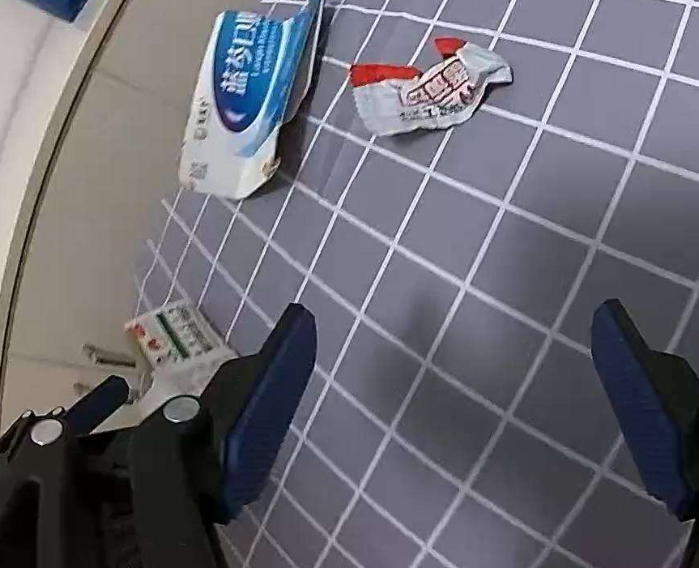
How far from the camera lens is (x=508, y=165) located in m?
0.175

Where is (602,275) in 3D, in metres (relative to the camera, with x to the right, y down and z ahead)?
(0.081, 0.000, 0.147)

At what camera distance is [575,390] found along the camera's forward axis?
14.9 cm

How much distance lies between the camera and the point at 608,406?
0.141 metres

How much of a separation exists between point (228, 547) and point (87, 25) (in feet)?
1.696

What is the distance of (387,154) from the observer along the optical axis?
214 millimetres

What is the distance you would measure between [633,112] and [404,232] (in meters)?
0.102

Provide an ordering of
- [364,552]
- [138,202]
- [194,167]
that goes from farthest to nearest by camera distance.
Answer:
[138,202]
[194,167]
[364,552]

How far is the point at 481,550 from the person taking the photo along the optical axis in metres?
0.164

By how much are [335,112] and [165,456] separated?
0.206 metres

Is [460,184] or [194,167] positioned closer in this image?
[460,184]

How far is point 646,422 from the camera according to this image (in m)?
0.072

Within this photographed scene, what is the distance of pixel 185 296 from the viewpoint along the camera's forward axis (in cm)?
31.2

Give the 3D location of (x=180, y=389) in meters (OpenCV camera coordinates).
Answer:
(-0.085, 0.054, 0.235)

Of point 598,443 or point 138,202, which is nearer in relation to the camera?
point 598,443

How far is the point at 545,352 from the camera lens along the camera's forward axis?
15.8 centimetres

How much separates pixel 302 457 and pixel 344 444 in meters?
0.028

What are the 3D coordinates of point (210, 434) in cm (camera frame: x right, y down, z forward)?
(-2.4, 2.6, 7.9)

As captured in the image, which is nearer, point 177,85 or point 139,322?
point 139,322

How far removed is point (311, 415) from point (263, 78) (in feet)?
0.629

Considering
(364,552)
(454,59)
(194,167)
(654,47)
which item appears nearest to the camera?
(654,47)

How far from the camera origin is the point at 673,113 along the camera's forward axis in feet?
0.438

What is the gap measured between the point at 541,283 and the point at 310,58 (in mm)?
173
